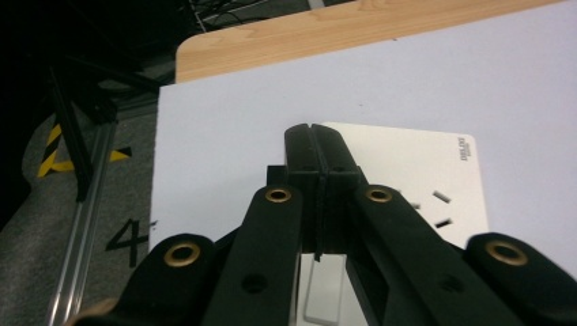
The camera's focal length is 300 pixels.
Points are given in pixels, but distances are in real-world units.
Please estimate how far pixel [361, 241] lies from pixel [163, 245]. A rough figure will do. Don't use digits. Five centimetres.
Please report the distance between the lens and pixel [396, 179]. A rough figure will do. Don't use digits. Sixteen centimetres.
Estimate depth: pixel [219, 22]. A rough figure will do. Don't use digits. One hundred forty-two centimetres.
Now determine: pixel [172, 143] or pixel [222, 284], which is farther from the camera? Pixel [172, 143].
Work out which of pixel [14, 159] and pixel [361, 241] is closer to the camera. Pixel [361, 241].
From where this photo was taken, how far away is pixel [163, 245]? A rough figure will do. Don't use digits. Six centimetres.
